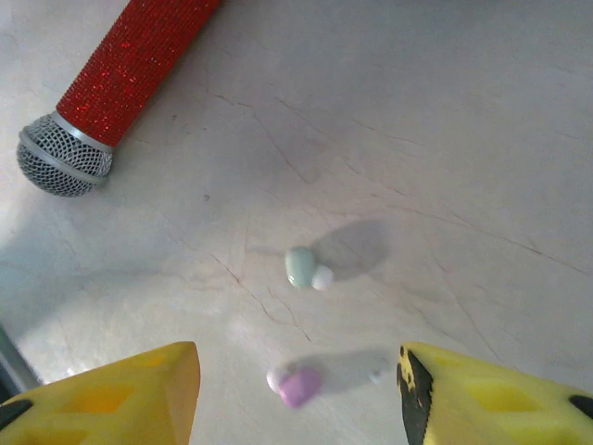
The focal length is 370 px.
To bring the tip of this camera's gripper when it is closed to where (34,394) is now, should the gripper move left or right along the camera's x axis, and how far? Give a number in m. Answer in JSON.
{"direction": "left", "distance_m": 0.049}

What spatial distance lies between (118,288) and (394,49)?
0.718 feet

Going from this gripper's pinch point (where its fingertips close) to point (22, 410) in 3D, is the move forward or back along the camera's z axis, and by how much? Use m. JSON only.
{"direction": "back", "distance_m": 0.032}

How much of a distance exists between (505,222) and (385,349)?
8.1cm

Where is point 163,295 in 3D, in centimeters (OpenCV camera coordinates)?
(-7.9, 4.4, 22.2)

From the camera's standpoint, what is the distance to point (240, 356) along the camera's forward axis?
0.201m

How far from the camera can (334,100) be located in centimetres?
20.0

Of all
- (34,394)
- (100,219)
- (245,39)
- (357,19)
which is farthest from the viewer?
(100,219)

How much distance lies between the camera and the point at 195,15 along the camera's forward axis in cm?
21.7

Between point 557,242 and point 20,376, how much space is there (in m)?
0.338

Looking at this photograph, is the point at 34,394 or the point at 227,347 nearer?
the point at 34,394

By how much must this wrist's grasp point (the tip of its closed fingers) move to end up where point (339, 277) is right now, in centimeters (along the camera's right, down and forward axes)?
(2.3, -0.7, 9.5)

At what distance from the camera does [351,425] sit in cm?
17.7

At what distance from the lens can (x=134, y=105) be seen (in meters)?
0.220

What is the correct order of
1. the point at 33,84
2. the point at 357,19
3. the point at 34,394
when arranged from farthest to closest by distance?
1. the point at 33,84
2. the point at 357,19
3. the point at 34,394

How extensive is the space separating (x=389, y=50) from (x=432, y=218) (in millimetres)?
93

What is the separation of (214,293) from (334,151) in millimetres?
105

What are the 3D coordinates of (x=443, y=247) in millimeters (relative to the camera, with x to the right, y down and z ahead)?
(72, 12, 173)

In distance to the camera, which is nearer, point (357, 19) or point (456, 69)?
point (456, 69)

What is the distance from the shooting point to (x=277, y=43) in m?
0.217

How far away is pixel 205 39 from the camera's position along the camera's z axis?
0.770 feet

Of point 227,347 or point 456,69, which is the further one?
point 227,347

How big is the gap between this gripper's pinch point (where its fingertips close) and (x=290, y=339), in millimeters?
103

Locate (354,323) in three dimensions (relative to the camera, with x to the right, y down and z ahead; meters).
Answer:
(0.031, 0.050, 0.183)

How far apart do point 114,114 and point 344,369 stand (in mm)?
193

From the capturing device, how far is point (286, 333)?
0.194m

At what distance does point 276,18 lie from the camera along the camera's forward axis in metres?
0.219
